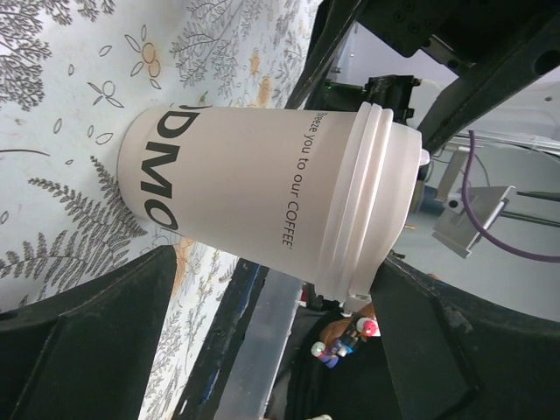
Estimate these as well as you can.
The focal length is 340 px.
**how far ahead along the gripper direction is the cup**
0.9 cm

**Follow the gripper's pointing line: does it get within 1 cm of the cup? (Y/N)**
N

